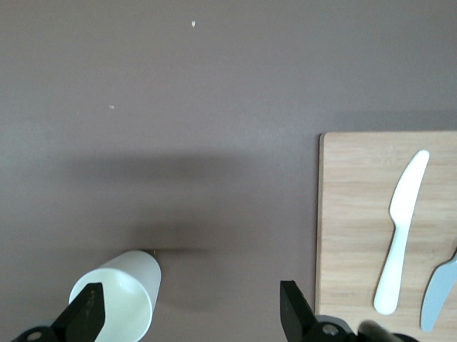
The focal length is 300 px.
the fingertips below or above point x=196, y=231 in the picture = below
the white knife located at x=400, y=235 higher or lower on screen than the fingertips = higher
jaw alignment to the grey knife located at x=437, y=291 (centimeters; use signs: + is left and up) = [-24.7, -7.5]
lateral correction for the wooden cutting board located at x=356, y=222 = right
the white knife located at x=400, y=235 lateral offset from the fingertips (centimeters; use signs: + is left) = -20.8
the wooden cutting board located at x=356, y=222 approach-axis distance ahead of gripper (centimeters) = 14.5
